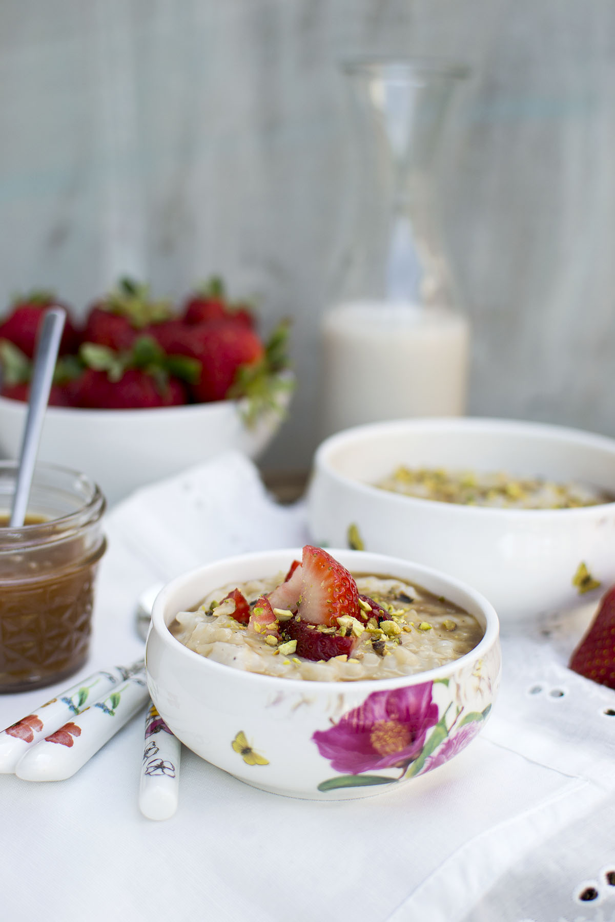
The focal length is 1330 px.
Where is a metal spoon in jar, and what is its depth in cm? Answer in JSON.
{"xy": [37, 409], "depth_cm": 54.4}
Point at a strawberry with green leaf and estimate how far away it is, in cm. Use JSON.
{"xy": [132, 376], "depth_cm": 68.6}
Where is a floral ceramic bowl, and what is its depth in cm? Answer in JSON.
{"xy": [320, 713], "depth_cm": 41.4}
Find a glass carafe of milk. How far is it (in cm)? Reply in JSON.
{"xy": [394, 258], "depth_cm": 77.1}
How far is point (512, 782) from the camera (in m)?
0.451
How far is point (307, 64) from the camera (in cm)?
86.8
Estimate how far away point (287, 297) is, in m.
0.935
